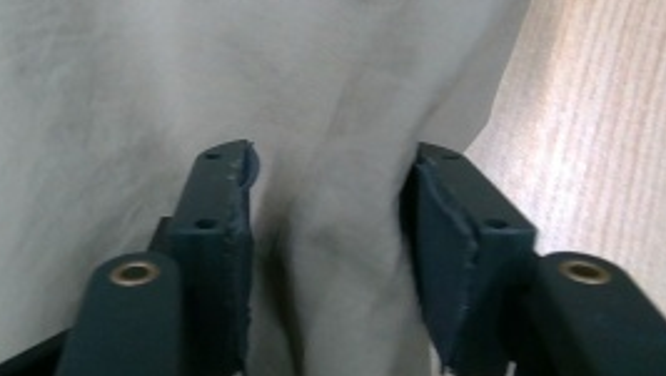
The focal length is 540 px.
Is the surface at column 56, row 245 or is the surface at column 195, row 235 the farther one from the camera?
The surface at column 56, row 245.
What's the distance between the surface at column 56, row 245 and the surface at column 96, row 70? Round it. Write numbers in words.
Four centimetres.
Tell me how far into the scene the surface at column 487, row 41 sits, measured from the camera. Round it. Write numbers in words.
Twelve centimetres.
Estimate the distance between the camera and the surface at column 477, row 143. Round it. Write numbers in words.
Eleven centimetres.
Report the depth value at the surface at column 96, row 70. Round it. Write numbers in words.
Twelve centimetres.
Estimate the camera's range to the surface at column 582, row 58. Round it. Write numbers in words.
Thirteen centimetres.
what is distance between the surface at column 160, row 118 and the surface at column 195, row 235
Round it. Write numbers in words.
Five centimetres.
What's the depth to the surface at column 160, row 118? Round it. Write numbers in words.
Eleven centimetres.
